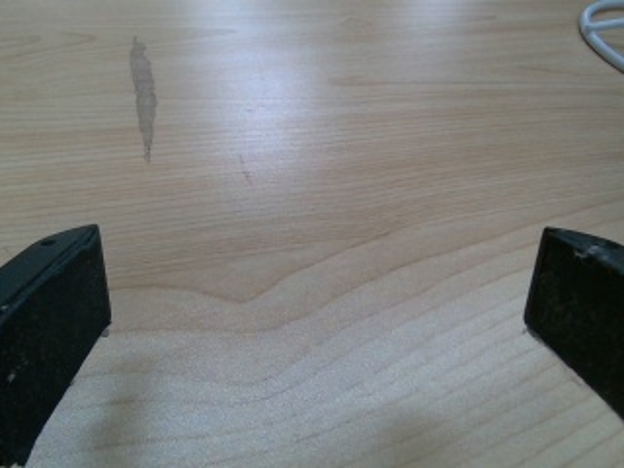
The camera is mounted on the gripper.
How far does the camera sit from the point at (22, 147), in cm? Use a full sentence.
The depth of the point at (22, 147) is 14.7 cm.
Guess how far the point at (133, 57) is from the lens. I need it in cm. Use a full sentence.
The point at (133, 57) appears at a camera distance of 19.3 cm.
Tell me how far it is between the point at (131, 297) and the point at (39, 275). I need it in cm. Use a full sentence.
The direct distance between the point at (131, 297) and the point at (39, 275) works out to 5.5 cm.
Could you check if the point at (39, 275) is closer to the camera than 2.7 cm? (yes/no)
no
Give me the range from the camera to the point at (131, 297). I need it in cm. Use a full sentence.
Relative to the camera, the point at (131, 297) sits at a depth of 11.9 cm.
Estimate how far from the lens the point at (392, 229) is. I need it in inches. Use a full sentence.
The estimated depth of the point at (392, 229) from the camera is 6.0 in.
